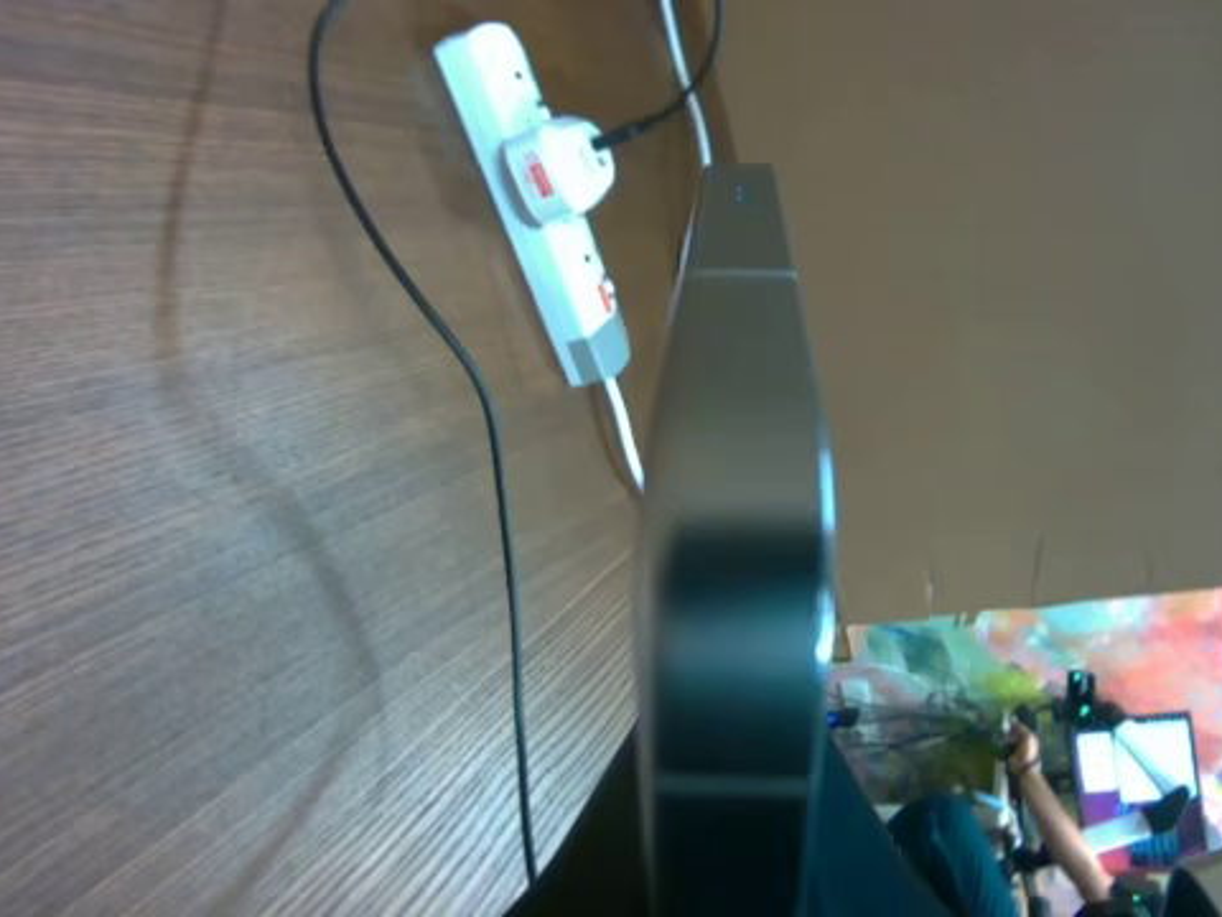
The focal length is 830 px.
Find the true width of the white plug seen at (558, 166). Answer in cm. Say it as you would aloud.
five centimetres
